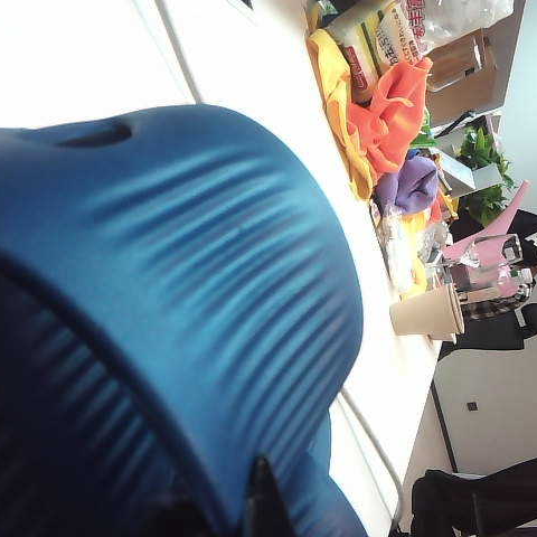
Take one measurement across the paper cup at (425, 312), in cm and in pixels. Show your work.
Physical size ≈ 6.2 cm
Edges: (422, 293), (429, 333)
Size in pixels = √((429 − 422)² + (333 − 293)²) = 41 px
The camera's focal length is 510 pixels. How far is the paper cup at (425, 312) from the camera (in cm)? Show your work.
Distance from the camera = focal length × physical size ÷ size in pixels = 510 × 6.2 ÷ 41 = 77.1 cm
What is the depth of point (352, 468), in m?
0.485
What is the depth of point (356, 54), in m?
0.734
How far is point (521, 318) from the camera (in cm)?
340.3
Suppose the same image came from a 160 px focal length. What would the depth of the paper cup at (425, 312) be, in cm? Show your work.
Distance from the camera = focal length × physical size ÷ size in pixels = 160 × 6.2 ÷ 41 = 24.2 cm
